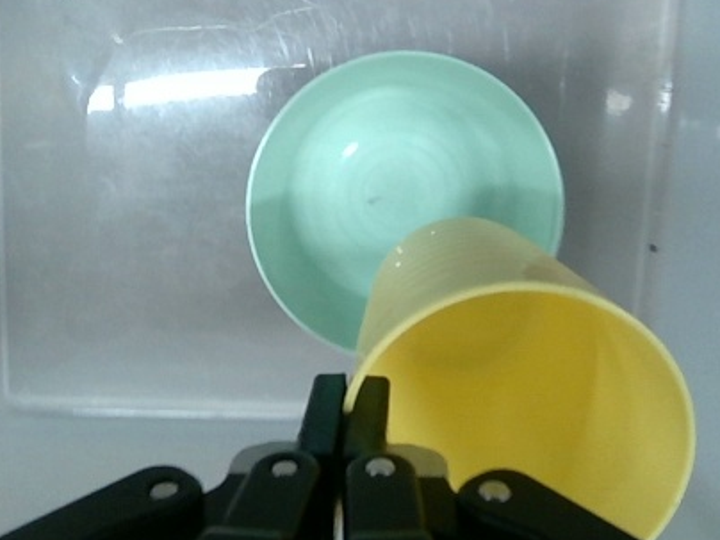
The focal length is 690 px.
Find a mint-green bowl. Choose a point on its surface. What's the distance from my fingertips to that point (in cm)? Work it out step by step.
Where the fingertips would meet: pixel (349, 443), depth ~ 16.4 cm
Mint-green bowl: pixel (389, 175), depth ~ 30.5 cm
Ahead = object depth - fingertip depth = 30.5 - 16.4 = 14.1 cm
Right of the fingertips ~ 0.9 cm
Down from the fingertips ~ -6.5 cm
Total distance = sqrt(ahead**2 + right**2 + down**2) = sqrt(14.1**2 + 0.9**2 + (-6.5)**2) = 15.6 cm
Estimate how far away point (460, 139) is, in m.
0.304
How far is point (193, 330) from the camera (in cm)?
30.9
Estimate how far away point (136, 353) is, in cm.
30.8
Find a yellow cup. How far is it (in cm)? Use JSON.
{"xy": [528, 389], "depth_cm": 22.2}
